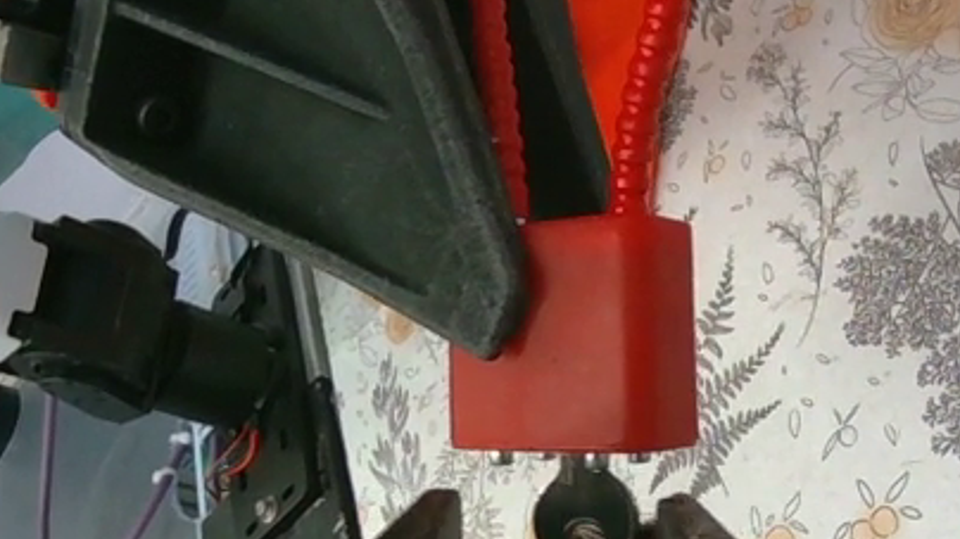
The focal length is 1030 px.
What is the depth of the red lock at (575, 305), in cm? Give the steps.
Actual size: about 3.0 cm
Edge pixels: (575, 219), (575, 452)
Apparent size = 452 - 219 = 233 px
Depth = focal length * actual size / apparent size = 1030 * 3.0 / 233 = 13.3 cm
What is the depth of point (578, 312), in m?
0.13
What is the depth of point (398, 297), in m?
0.14
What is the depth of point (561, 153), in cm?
15.5
